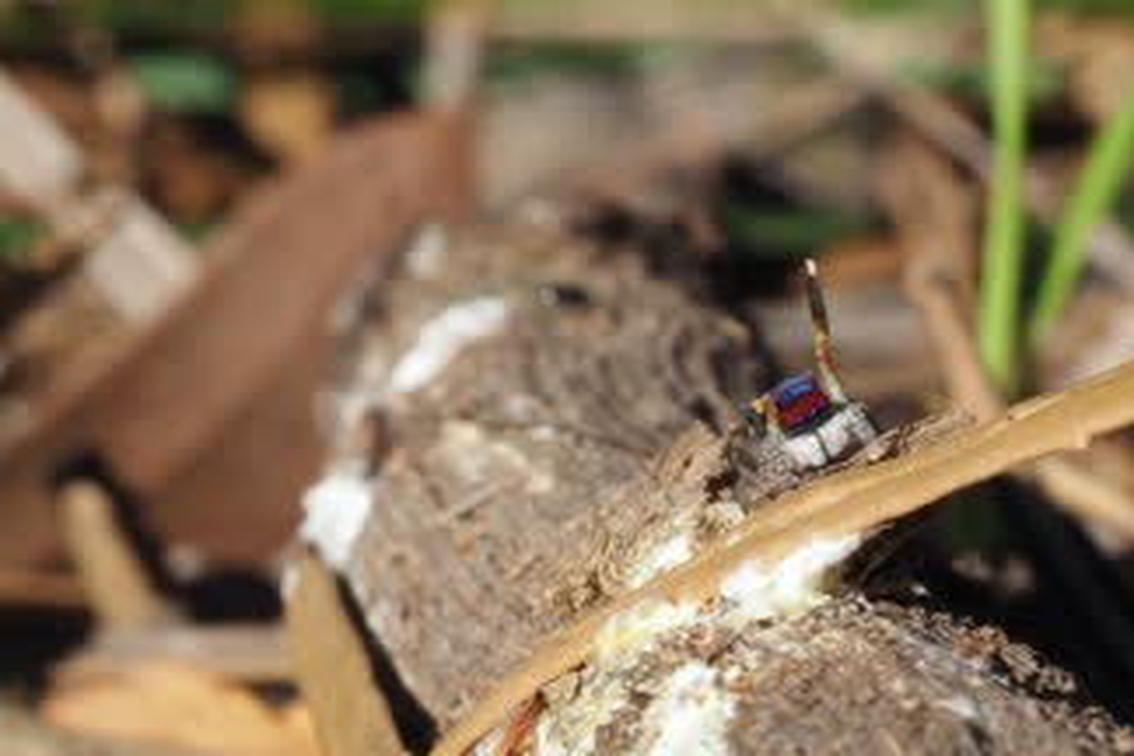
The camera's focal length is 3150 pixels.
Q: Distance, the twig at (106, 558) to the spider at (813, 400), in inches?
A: 2.5 in
